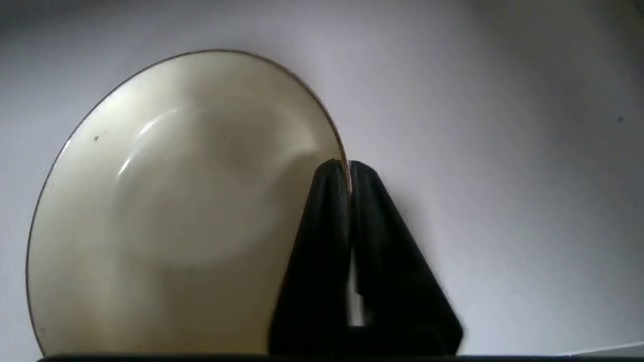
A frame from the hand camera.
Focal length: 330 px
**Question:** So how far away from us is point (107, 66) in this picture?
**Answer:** Point (107, 66) sits about 213 mm away.

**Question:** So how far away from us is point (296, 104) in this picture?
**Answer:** Point (296, 104) sits about 154 mm away.

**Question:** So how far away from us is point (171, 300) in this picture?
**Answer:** Point (171, 300) sits about 160 mm away.

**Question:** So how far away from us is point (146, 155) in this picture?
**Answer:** Point (146, 155) sits about 176 mm away.

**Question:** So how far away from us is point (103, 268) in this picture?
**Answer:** Point (103, 268) sits about 161 mm away.

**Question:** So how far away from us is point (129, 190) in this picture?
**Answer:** Point (129, 190) sits about 173 mm away.

